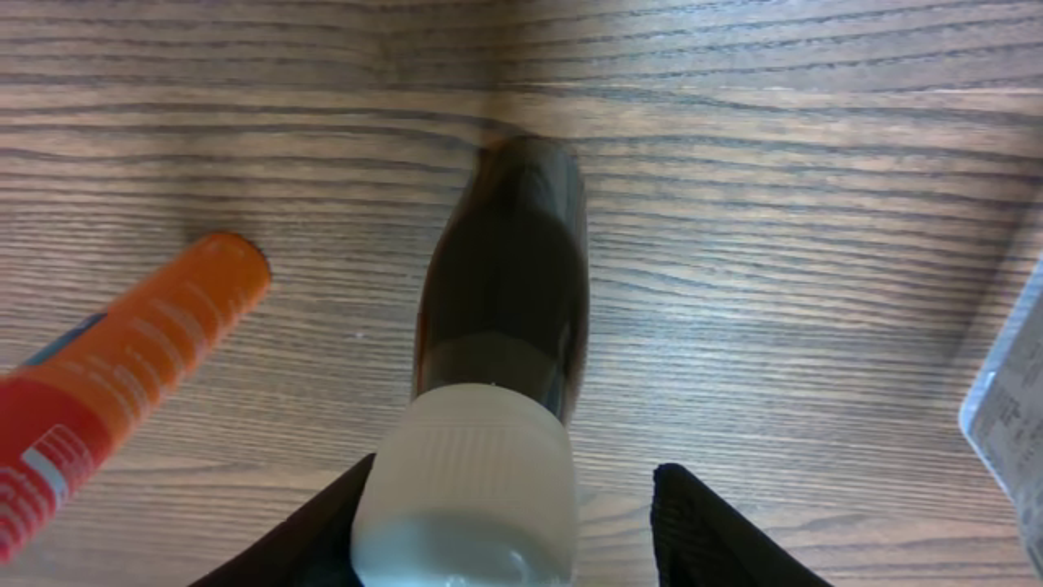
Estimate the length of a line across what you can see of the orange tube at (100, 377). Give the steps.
True span ≈ 2.5 cm
Edge pixels: (61, 339), (143, 418)
Span in pixels = √((143 - 61)² + (418 - 339)²) = 114 px
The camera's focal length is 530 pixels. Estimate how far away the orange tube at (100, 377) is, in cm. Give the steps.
Depth = focal length × true span / span in pixels = 530 × 2.5 / 114 = 11.6 cm
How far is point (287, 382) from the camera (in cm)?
20.5
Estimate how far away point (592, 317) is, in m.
0.175
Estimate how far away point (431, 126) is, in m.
0.147
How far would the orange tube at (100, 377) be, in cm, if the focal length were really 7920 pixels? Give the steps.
Depth = focal length × true span / span in pixels = 7920 × 2.5 / 114 = 173.7 cm
